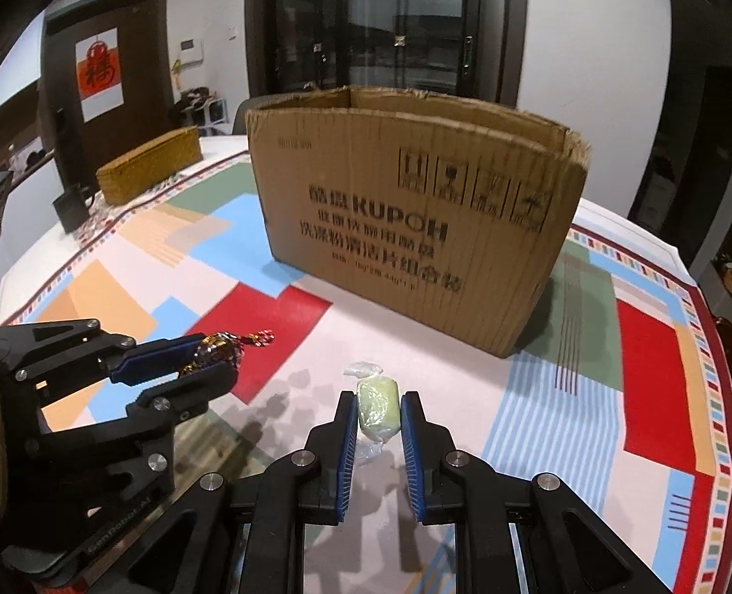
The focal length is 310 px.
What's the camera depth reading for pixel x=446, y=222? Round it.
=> About 0.16 m.
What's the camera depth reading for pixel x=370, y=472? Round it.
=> About 0.15 m.
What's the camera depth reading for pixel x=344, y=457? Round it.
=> About 0.08 m.
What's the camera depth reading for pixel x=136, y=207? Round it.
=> About 0.45 m.
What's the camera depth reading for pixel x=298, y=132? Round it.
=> About 0.17 m.
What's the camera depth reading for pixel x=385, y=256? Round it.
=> About 0.20 m.
